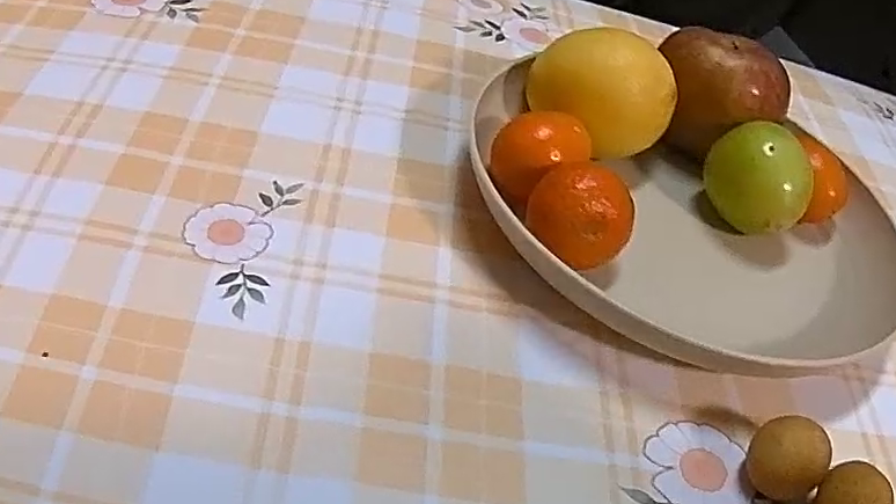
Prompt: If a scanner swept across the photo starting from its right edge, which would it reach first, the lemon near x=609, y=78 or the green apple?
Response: the green apple

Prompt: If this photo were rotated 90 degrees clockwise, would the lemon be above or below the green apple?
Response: above

